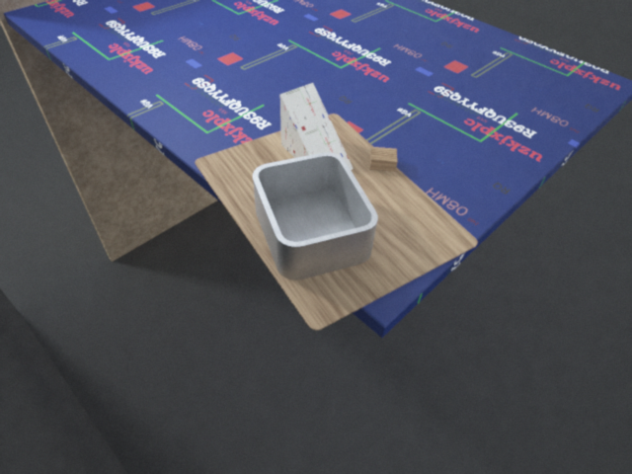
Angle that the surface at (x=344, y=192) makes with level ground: 90°
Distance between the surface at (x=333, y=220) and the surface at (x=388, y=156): 0.156 m
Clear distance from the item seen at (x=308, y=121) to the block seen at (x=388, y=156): 0.026 m
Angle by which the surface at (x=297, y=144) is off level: 89°
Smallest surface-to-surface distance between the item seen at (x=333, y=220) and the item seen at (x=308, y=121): 0.009 m
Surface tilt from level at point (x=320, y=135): 40°
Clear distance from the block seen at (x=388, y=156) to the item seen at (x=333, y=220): 0.074 m
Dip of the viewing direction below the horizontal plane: 48°
